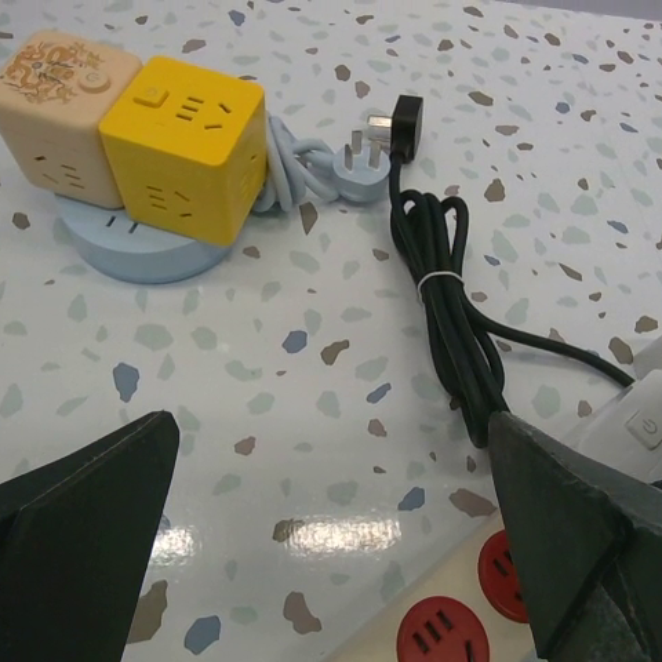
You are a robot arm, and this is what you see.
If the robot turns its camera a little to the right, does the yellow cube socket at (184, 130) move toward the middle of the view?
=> No.
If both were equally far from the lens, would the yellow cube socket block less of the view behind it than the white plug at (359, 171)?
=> No.
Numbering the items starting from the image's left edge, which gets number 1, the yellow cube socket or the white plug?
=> The yellow cube socket.
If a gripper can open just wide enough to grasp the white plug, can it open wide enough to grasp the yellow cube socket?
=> No.
